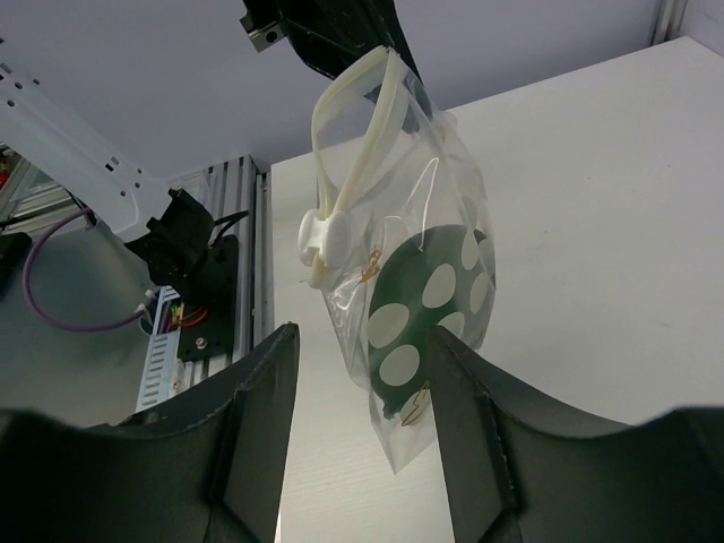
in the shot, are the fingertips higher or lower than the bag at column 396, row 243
The fingertips are lower in the shot.
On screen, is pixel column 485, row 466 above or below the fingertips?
Pixel column 485, row 466 appears below the fingertips in the photo.
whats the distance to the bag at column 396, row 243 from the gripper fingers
It measures 1.5 in.
